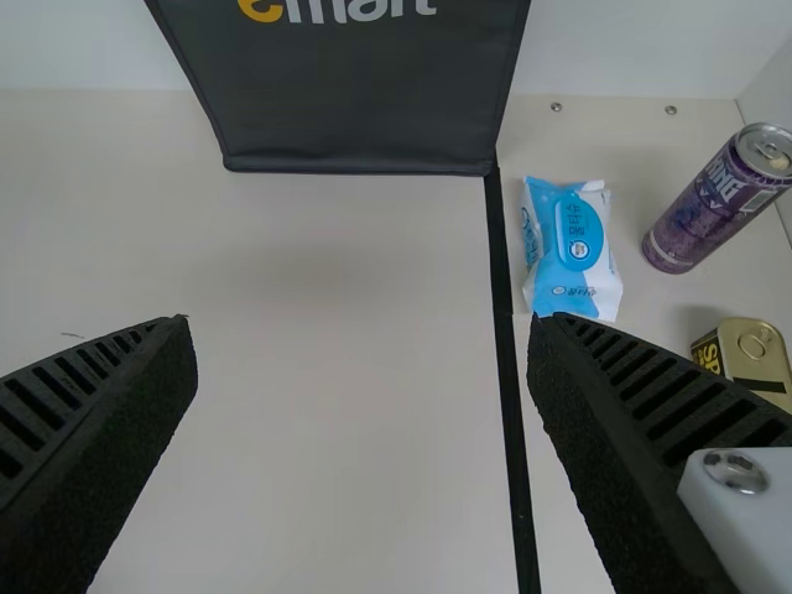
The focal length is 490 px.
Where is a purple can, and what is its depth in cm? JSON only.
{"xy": [722, 199], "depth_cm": 39.1}
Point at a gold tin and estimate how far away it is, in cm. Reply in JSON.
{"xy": [750, 358], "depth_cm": 41.0}
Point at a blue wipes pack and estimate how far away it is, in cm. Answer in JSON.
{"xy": [573, 248], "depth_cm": 43.9}
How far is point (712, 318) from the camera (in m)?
0.476
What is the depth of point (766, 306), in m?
0.484
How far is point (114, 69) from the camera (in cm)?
56.4
